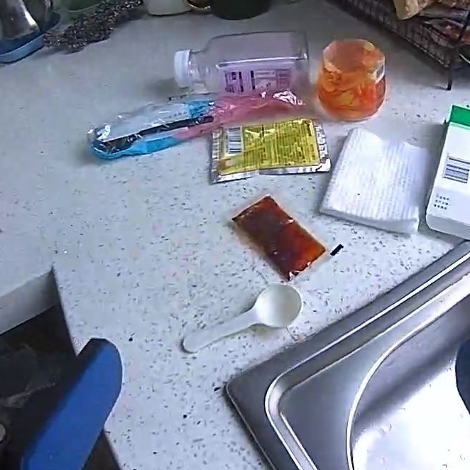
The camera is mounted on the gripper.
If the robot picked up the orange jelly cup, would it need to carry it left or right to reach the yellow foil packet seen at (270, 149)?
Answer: left
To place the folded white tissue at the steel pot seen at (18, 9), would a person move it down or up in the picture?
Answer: up
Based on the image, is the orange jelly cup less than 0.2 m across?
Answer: yes
